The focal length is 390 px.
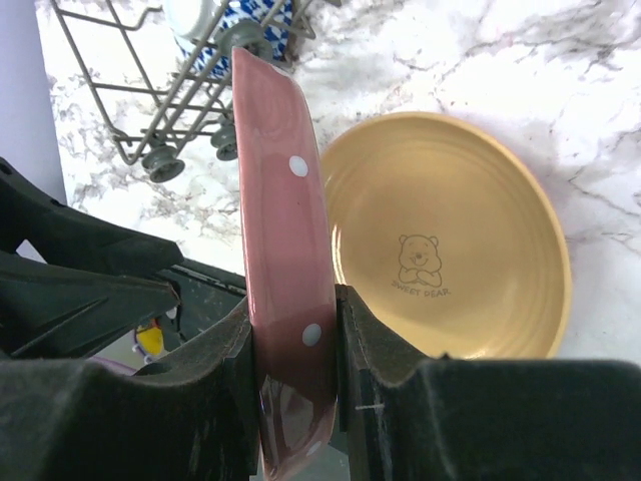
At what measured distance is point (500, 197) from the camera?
217 mm

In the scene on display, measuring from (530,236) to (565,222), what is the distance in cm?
3.8

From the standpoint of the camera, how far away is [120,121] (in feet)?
1.68

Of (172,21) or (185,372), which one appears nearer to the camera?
(185,372)

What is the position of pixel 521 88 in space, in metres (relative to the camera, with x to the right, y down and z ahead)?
(0.116, -0.091, 0.227)

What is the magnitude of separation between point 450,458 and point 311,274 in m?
0.09

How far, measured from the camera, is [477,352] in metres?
0.25

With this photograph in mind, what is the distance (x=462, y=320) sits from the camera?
0.26 meters

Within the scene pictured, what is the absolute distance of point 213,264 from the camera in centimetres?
44.8

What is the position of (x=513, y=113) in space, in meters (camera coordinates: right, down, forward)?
(0.113, -0.077, 0.233)

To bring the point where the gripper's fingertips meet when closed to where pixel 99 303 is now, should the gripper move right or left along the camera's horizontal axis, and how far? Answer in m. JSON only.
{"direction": "left", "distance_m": 0.113}

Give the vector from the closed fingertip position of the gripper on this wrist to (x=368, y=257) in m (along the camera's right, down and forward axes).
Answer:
(0.040, -0.009, 0.152)

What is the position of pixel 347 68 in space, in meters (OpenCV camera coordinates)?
(0.018, -0.131, 0.294)

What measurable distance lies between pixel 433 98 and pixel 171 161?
0.651 ft

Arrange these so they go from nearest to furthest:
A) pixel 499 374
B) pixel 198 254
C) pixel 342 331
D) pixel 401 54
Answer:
pixel 499 374
pixel 342 331
pixel 401 54
pixel 198 254

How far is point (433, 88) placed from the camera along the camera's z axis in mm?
258

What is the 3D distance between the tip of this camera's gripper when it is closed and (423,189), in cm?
13.6

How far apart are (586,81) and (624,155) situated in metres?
0.04

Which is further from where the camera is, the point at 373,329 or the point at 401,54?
the point at 401,54

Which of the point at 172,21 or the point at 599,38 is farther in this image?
the point at 172,21

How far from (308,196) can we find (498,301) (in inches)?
6.81

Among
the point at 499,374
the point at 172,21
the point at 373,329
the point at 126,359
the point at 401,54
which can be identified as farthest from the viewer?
the point at 126,359

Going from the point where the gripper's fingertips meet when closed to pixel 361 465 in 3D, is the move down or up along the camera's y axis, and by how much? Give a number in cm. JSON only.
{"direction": "down", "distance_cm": 2.0}

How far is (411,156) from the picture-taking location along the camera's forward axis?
9.73 inches

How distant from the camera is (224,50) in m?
0.24

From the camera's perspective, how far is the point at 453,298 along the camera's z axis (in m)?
0.26

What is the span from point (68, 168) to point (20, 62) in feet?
0.60
